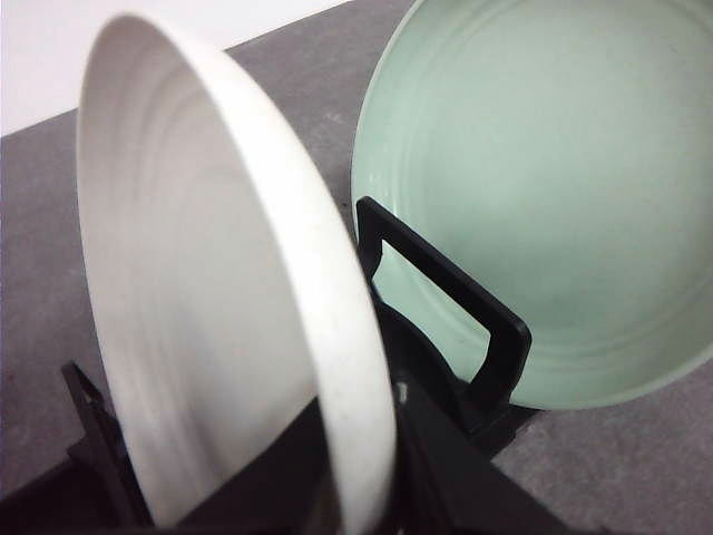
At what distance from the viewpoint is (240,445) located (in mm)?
192

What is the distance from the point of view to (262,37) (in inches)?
24.56

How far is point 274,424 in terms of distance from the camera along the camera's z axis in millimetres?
169

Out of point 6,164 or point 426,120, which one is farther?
point 6,164

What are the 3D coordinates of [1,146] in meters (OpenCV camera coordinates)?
(-0.372, -0.121, 0.510)

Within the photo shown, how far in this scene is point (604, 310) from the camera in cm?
22.5

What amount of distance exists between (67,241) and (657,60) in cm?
39.8

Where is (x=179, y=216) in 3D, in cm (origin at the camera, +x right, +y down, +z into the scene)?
(-7.5, -2.0, 19.9)

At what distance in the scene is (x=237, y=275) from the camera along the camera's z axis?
17.5cm

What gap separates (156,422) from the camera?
0.23 meters

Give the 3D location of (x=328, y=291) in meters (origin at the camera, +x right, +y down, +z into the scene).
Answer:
(-0.007, 0.004, 0.081)

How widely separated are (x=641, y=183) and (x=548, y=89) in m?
0.06

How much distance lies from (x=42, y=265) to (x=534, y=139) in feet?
1.14

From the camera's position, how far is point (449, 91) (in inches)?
10.49

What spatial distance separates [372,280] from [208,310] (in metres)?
0.10

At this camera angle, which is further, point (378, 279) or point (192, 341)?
point (378, 279)

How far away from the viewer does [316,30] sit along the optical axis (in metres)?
0.62

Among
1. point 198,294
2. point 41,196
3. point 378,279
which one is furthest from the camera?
point 41,196

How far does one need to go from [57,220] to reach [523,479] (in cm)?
39.2

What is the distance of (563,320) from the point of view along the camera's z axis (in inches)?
9.38

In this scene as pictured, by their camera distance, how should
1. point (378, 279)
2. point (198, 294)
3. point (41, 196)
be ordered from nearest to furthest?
point (198, 294)
point (378, 279)
point (41, 196)

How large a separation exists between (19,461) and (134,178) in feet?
0.58

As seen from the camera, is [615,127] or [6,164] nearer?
[615,127]
